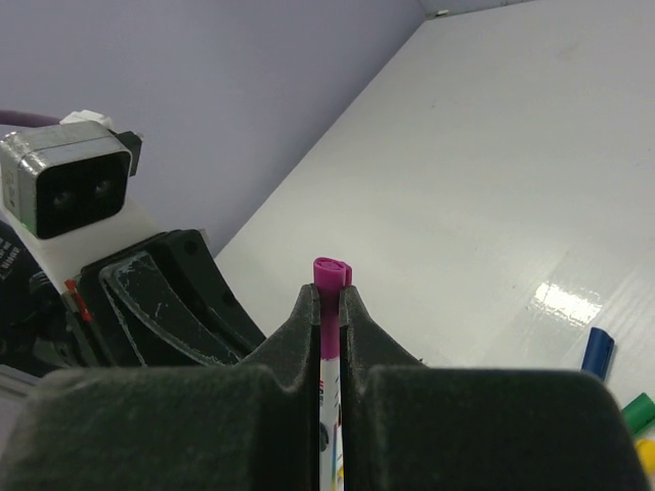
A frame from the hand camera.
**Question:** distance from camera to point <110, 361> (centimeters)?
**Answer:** 18.1 centimeters

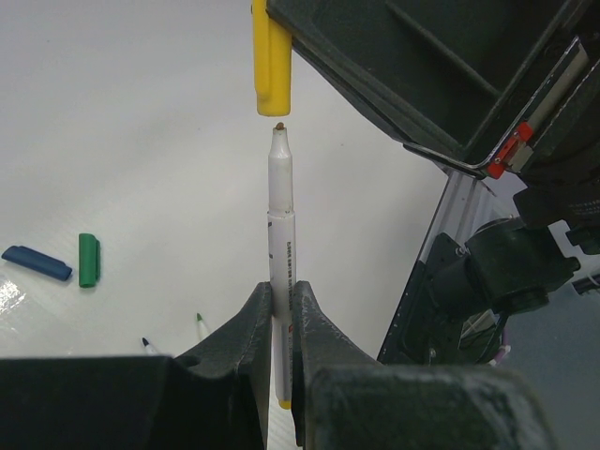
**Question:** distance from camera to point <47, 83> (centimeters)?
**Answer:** 33.5 centimeters

